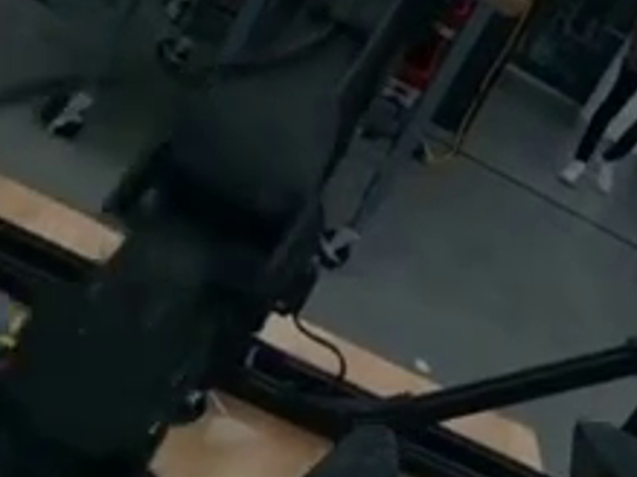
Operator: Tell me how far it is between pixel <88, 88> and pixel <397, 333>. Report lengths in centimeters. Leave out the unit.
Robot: 126.0
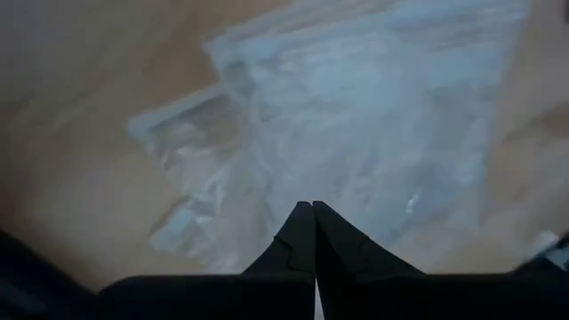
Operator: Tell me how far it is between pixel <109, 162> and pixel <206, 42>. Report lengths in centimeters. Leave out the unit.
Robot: 6.7
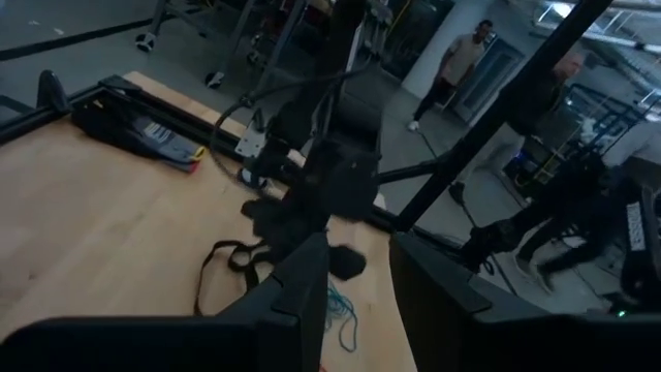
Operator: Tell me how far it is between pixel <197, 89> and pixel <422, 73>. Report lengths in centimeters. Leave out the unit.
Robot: 361.7
